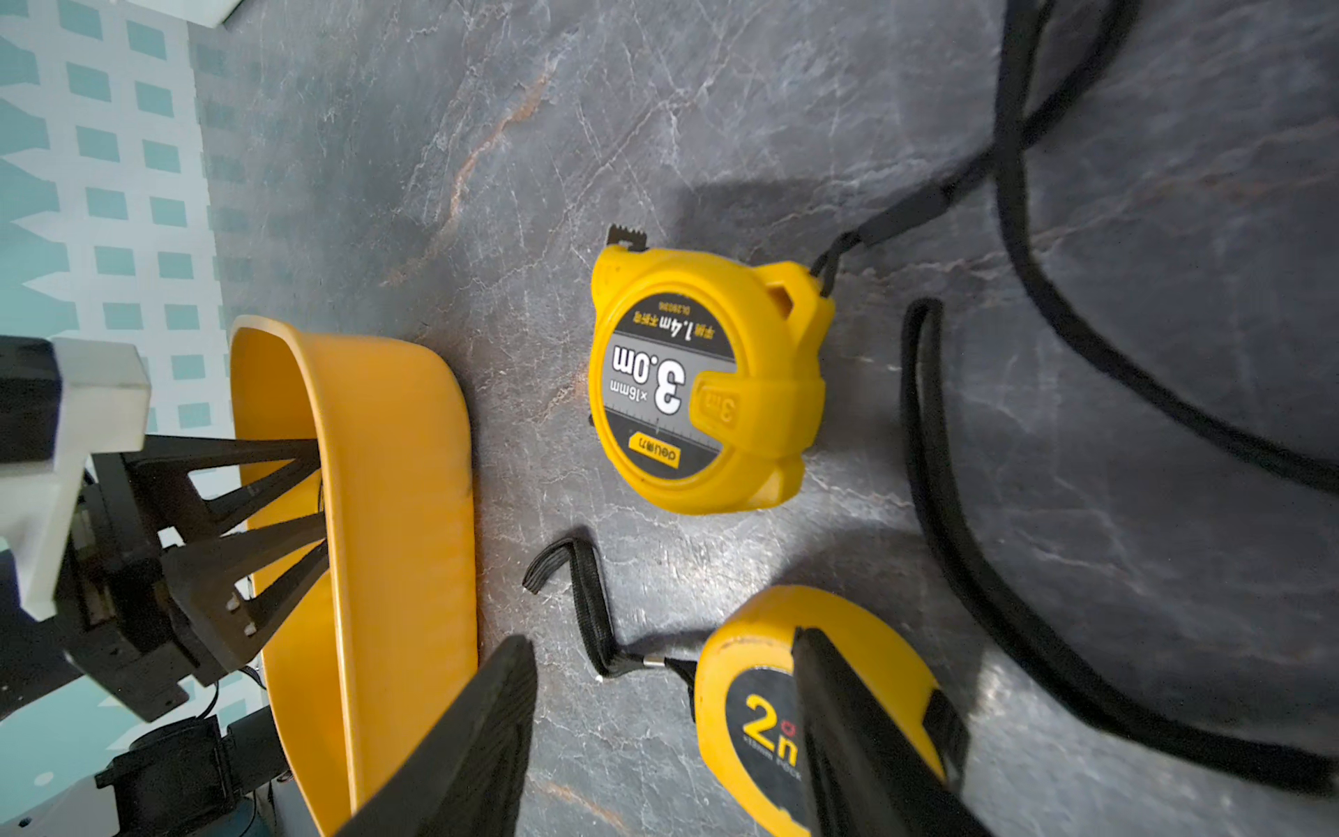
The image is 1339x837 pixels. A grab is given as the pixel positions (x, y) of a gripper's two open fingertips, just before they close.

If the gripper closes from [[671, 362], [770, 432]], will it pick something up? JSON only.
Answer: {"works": false, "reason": "too_narrow"}

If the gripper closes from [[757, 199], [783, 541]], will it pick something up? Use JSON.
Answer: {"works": true}

